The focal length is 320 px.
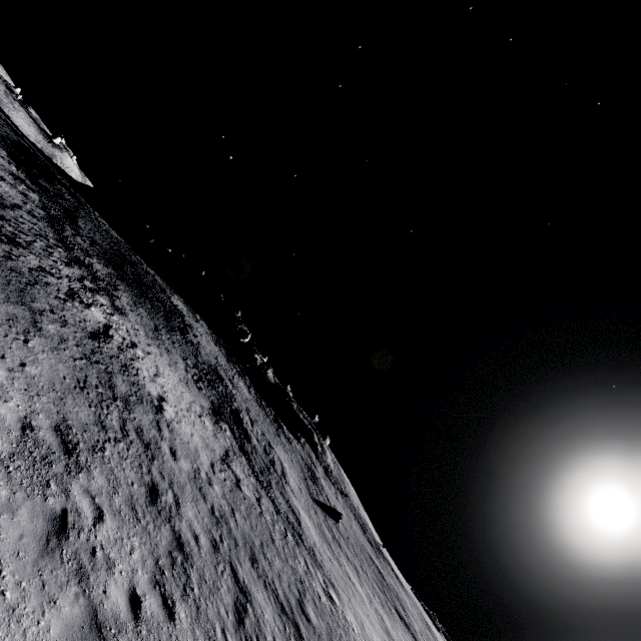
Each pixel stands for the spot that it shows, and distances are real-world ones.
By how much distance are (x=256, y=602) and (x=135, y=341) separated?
15.7 metres

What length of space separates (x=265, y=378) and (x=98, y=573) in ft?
196

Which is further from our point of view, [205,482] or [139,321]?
[139,321]

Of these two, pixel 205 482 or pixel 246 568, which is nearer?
pixel 246 568

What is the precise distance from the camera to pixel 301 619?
12.5 m

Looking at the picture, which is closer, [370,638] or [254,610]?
[254,610]

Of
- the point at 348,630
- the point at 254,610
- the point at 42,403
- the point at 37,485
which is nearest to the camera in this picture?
the point at 37,485

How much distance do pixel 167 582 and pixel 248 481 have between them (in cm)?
1409

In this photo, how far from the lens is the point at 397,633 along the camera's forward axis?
29.5 m

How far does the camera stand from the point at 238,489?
57.5 feet

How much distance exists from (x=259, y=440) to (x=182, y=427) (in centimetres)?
1757

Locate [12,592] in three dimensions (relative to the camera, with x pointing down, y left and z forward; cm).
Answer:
(352, 399, 415)

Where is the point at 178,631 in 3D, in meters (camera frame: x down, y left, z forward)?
(6.15, 2.80, 6.34)

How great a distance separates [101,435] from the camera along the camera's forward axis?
9117 mm

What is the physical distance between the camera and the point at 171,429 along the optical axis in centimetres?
1491

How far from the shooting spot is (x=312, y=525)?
1135 inches

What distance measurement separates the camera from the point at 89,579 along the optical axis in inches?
211

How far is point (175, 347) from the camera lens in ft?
94.9

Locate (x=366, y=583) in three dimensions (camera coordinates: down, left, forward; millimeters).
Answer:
(26583, -4608, 32406)

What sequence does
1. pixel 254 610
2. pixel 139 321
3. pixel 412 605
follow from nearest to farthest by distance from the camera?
pixel 254 610
pixel 139 321
pixel 412 605

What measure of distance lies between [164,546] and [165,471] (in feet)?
11.9

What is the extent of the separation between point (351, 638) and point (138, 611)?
15617mm

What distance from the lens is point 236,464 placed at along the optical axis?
68.5 feet
